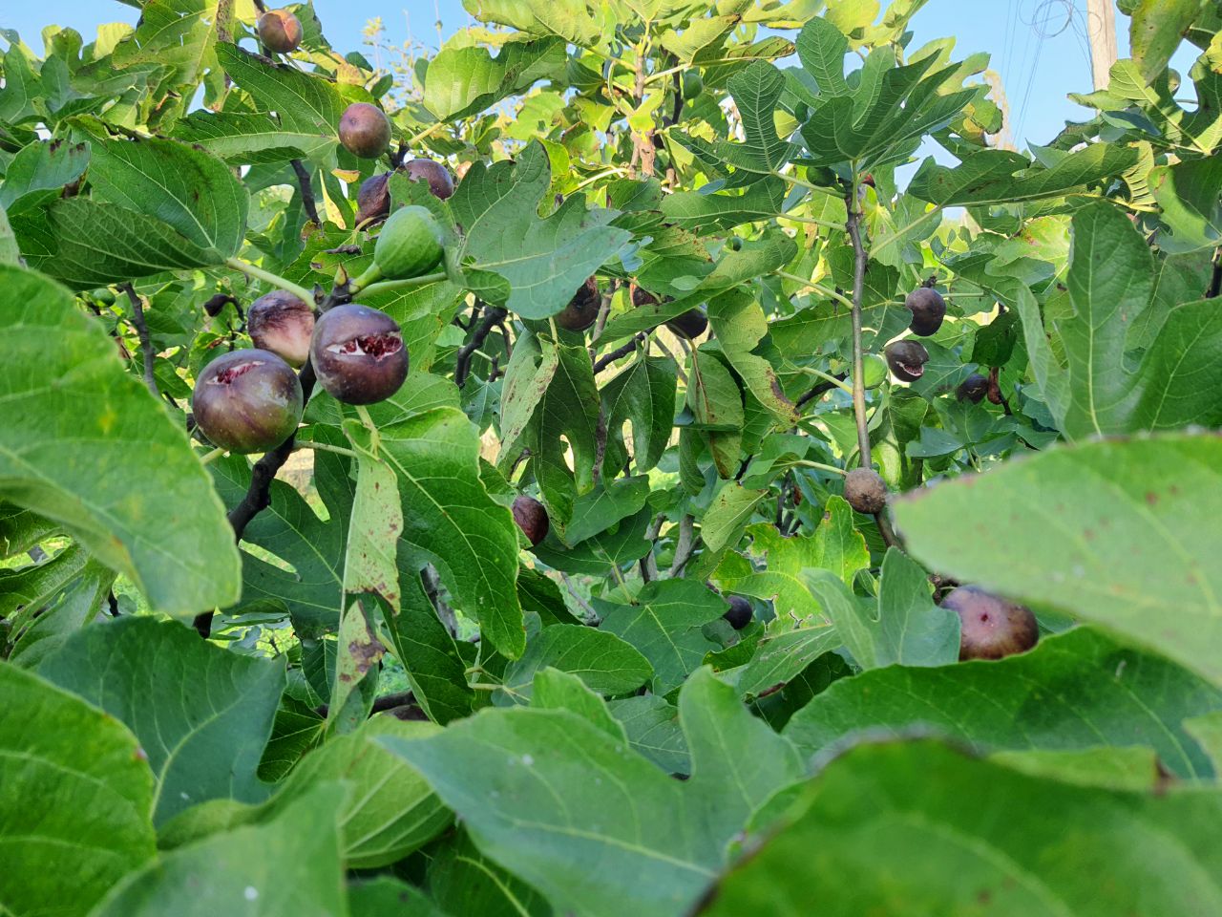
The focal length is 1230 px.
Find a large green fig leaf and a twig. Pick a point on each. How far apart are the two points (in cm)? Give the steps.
Large green fig leaf: at (178, 706), depth ≈ 49.2 cm
Twig: at (859, 356), depth ≈ 81.3 cm
Offset in the image plane ≈ 37.7 cm
Depth offset = 81.3 - 49.2 = 32.1 cm
Total distance = √(offset in the image plane² + depth offset²) = √(37.7² + 32.1²) = 49.5 cm
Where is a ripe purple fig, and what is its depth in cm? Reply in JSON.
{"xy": [247, 401], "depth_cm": 54.1}
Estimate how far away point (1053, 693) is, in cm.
42.0
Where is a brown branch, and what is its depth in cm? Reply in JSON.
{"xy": [143, 337], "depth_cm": 86.0}
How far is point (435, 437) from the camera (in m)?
0.61
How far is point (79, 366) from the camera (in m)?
0.41
